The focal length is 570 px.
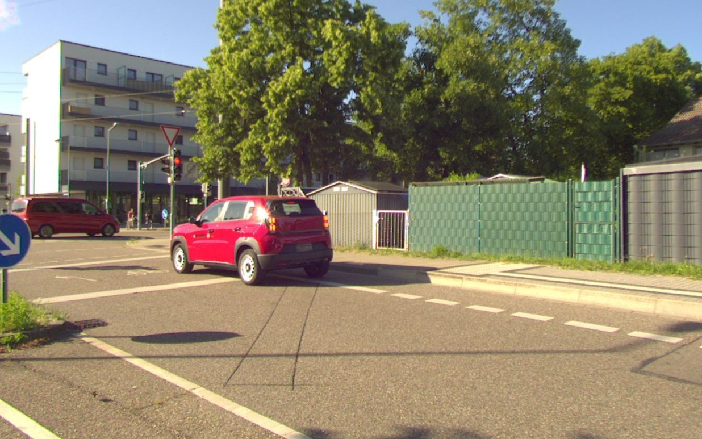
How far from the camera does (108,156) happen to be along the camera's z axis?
52129 mm

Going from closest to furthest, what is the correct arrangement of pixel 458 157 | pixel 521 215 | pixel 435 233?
pixel 521 215 < pixel 435 233 < pixel 458 157

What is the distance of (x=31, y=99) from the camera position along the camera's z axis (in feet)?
178

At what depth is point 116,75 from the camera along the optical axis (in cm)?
5256

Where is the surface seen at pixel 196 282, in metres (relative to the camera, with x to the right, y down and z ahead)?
(-2.75, 1.09, 9.98)

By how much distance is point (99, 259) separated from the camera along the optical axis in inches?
580

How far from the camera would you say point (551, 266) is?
10500mm

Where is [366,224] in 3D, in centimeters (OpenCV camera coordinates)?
(41, 13, 1573)

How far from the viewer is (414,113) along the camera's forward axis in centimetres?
2766

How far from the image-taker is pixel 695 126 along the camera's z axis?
31501 mm

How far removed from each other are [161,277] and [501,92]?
20.3m

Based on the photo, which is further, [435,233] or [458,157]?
[458,157]

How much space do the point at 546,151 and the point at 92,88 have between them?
40577 millimetres

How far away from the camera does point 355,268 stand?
38.2 ft

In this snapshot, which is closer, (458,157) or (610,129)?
(458,157)

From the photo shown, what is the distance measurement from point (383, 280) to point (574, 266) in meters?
3.54

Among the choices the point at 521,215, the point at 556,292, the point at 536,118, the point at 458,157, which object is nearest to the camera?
the point at 556,292

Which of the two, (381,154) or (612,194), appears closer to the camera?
(612,194)

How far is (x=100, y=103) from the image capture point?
51.7 m

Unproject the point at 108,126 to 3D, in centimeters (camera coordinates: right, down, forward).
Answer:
(-2287, -852, 5211)

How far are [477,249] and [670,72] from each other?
3121 centimetres

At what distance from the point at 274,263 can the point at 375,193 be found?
6.28 metres

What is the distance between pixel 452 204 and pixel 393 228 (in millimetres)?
2684
